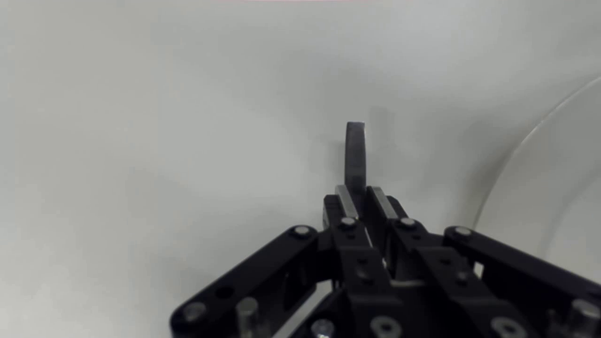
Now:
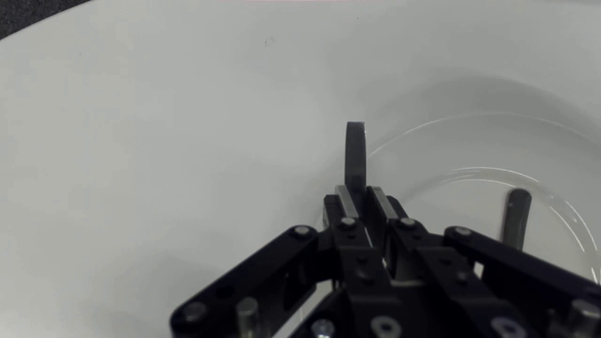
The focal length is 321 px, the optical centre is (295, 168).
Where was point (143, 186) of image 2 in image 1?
[244, 116]
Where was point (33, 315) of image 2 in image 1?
[97, 262]
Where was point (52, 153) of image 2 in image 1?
[138, 67]
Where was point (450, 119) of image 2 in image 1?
out of view
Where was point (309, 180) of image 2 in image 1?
[463, 123]
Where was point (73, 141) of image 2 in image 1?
[163, 53]
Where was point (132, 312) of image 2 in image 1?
[216, 273]
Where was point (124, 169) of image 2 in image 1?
[223, 92]
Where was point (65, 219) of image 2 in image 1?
[146, 149]
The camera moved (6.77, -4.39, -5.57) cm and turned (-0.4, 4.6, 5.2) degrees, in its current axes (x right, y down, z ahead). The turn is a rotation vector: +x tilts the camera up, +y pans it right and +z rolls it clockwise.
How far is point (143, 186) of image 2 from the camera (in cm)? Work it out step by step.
Same point in image 1: (244, 116)
Lens distortion: small
Corrected for the turn = (244, 116) rotated by (0.4, -4.6, -5.2) degrees = (212, 119)
Parallax in x = 212 - 143 = 69 px
Pixels from centre = 212 - 295 = -83 px
Depth = (focal length * move right - pixels from centre * move ahead) / parallax = (321 * 6.77 - (-83) * (-5.57)) / 69 = (2173.17 - 462.31) / 69 = 1710.86 / 69 = 24.8 cm
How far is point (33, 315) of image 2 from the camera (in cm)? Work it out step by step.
Same point in image 1: (97, 262)
Lens distortion: small
Corrected for the turn = (97, 262) rotated by (0.4, -4.6, -5.2) degrees = (70, 284)
Parallax in x = 70 - 33 = 37 px
Pixels from centre = 70 - 295 = -225 px
Depth = (focal length * move right - pixels from centre * move ahead) / parallax = (321 * 6.77 - (-225) * (-5.57)) / 37 = (2173.17 - 1253.25) / 37 = 919.92 / 37 = 24.9 cm
